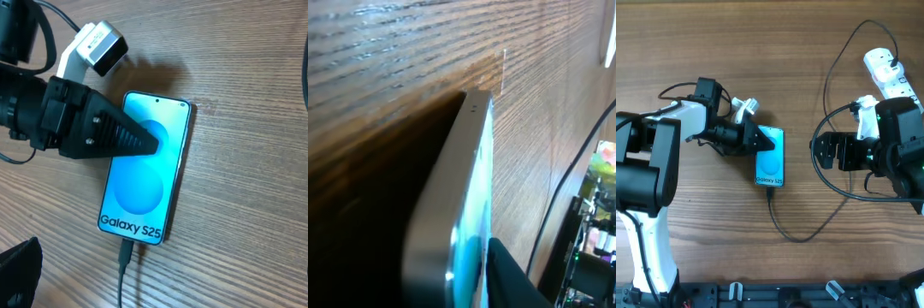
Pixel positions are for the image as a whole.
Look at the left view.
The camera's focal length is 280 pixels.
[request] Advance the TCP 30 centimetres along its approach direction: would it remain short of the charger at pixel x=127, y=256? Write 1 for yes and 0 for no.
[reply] 0
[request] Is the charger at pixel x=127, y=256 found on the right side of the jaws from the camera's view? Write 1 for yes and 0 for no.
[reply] 0
